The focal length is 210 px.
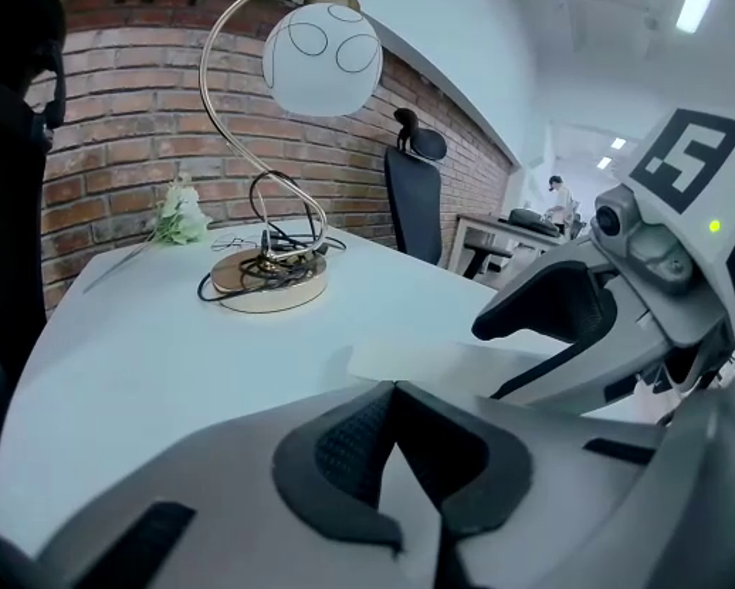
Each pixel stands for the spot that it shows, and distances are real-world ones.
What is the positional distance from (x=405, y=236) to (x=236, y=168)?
55.8 cm

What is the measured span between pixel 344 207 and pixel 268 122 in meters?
0.40

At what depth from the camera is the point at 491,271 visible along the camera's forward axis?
2640mm

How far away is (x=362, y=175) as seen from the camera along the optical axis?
78.5cm

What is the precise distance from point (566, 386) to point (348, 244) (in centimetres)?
44.1

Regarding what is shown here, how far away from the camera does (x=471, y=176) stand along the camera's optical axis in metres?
1.42

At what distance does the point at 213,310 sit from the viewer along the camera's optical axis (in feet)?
0.71

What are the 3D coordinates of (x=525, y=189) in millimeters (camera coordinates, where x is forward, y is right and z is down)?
(2188, 2094, -1404)

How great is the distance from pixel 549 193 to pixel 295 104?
414.9cm

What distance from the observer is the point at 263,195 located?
1.900 feet

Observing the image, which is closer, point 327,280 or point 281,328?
point 281,328

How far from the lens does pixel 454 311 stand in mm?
256

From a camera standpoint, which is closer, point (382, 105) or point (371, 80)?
point (371, 80)

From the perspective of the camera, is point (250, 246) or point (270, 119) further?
point (270, 119)

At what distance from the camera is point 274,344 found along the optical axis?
0.613ft

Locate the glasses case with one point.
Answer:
(422,365)

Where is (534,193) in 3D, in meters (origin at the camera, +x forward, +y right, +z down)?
(2.647, 2.714, -1.652)

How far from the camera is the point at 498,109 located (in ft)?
3.43
